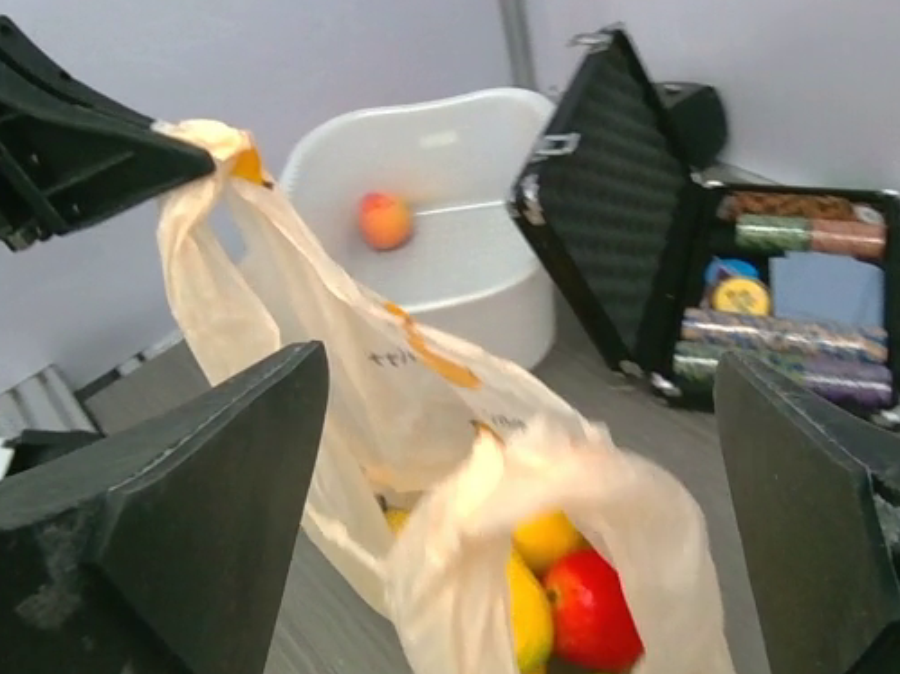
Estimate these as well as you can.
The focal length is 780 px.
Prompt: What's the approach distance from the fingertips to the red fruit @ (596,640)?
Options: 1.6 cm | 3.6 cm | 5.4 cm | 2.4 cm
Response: 5.4 cm

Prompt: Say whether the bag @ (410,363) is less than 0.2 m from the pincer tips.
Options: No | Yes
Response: No

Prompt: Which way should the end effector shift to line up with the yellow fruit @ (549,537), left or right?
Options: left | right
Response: right

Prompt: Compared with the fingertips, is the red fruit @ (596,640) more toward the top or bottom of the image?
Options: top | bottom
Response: bottom

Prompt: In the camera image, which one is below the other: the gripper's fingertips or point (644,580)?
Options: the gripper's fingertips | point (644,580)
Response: point (644,580)

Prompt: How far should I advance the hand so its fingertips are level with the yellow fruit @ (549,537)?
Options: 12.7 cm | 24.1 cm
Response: 12.7 cm

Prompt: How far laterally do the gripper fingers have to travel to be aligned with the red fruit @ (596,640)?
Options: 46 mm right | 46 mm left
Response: 46 mm right

